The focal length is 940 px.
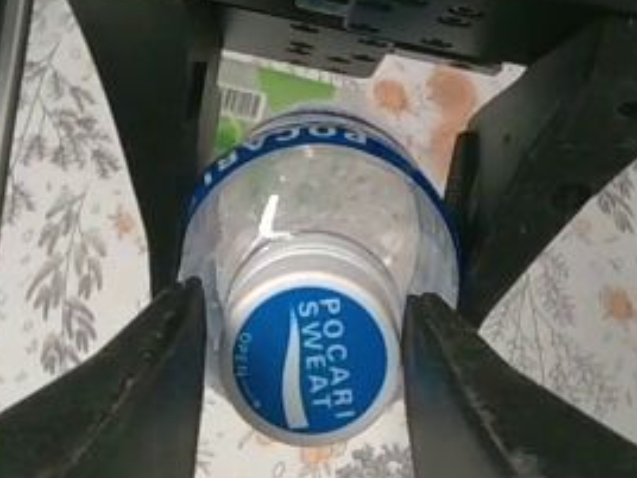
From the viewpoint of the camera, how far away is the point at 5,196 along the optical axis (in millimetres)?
485

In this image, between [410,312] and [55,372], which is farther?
[55,372]

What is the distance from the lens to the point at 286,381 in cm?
14.9

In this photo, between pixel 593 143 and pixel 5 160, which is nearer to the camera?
pixel 593 143

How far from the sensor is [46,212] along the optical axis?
486mm

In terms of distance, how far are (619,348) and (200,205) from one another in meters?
0.378

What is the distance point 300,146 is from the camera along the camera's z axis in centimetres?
19.4

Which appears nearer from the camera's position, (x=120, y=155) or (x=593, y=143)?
(x=593, y=143)

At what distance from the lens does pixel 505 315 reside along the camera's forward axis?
512 millimetres

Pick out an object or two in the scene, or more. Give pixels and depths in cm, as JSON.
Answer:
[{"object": "cap", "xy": [314, 350], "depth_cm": 14.8}]

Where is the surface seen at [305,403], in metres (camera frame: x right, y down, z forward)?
(-0.002, 0.026, 0.150)

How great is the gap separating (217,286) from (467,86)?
0.408 meters

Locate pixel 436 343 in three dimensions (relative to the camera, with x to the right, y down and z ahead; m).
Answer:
(0.015, 0.013, 0.118)

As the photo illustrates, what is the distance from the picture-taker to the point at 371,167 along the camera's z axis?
19.4 cm

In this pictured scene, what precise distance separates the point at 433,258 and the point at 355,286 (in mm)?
48

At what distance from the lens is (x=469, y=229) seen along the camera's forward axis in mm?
213

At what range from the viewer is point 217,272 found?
18.5cm

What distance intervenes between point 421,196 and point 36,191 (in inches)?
13.25
